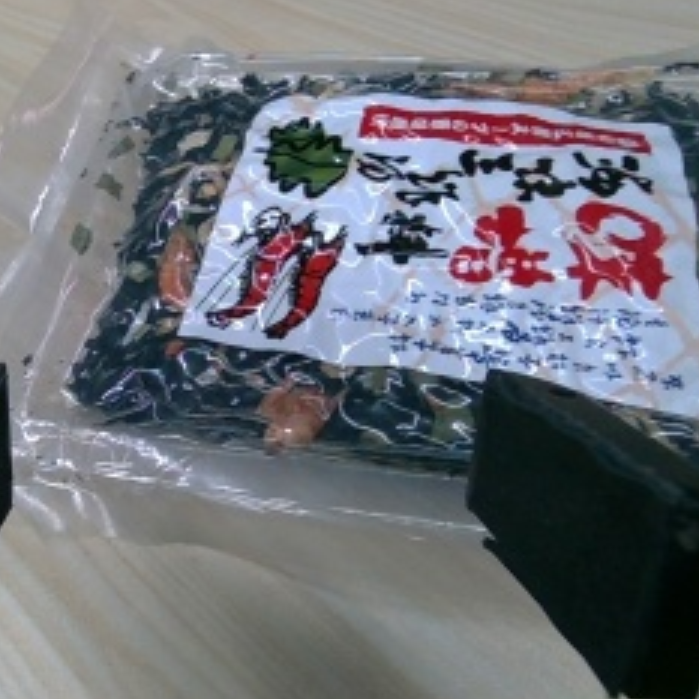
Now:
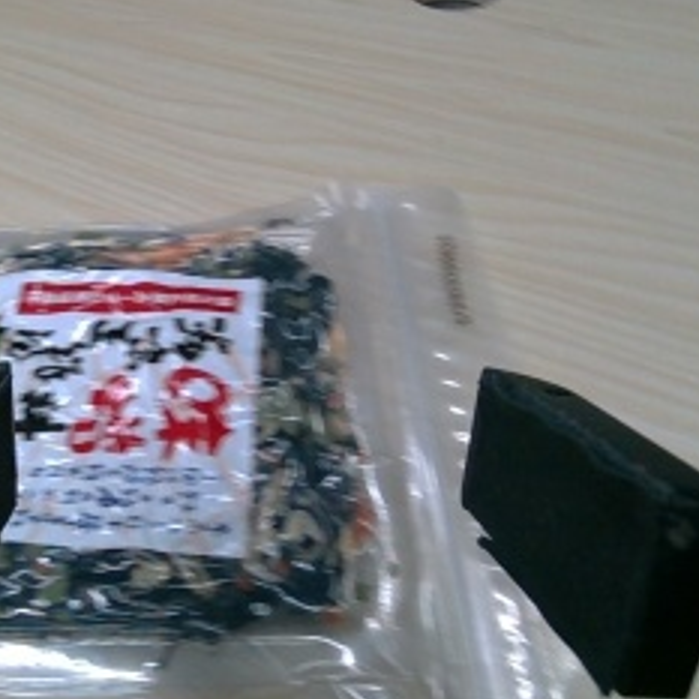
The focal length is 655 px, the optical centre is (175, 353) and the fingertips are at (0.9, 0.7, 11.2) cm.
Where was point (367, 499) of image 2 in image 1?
out of view
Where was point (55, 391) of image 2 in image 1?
[427, 215]
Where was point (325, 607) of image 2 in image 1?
out of view
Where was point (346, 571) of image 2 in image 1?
out of view
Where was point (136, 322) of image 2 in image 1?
[519, 154]
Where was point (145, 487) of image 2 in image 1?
[561, 326]
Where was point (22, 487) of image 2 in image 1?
[400, 312]
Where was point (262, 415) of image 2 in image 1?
out of view
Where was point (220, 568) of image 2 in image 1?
[677, 428]
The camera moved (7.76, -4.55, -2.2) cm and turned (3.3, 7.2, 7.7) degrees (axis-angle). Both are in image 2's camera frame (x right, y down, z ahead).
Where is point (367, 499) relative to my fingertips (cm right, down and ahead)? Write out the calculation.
Same point in image 1: out of view, so can't triangulate
Depth by eye ≈ 17.9 cm
Right of the camera = (x - centre x) × depth / focal length = (367 - 175) × 17.9 / 655 = 5.2 cm
Down from the camera = (y - centre y) × depth / focal length = (499 - 353) × 17.9 / 655 = 4.0 cm
From the fingertips = (right, down, depth) - fingertips = (5.2, 4.0, 17.9) - (0.9, 0.7, 11.2) = (4.3, 3.3, 6.7) cm
If I closed now, would that point be between the fingertips? no
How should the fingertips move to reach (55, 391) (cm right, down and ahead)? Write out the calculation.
Same point in image 1: (427, 215)
Lens distortion: small
Without the rotation = (427, 215) rotated by (-3.3, -7.2, -7.7) degrees = (317, 233)
Disparity in x = 317 - 55 = 262 px
Pixels from centre = 317 - 175 = 142 px
Depth = (focal length × move right - pixels from centre × move ahead) / disparity = (655 × 7.76 - 142 × (-2.2)) / 262 = (5082.8 - (-312.4)) / 262 = 5395.2 / 262 = 20.6 cm
Right of the camera = (x - centre x) × depth / focal length = (55 - 175) × 20.6 / 655 = -3.8 cm
Down from the camera = (y - centre y) × depth / focal length = (391 - 353) × 20.6 / 655 = 1.2 cm
From the fingertips = (right, down, depth) - fingertips = (-3.8, 1.2, 20.6) - (0.9, 0.7, 11.2) = (-4.7, 0.5, 9.4) cm
If I closed now, would that point be between the fingertips? no
